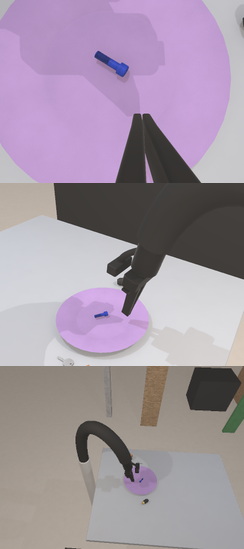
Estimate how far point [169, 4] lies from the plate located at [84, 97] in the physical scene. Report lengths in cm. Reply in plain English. I'd say 13 cm.
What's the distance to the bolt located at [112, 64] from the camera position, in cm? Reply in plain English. 14 cm.
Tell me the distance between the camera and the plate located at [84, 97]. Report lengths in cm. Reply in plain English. About 15 cm.
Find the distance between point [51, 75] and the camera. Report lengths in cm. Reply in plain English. 15 cm from the camera.
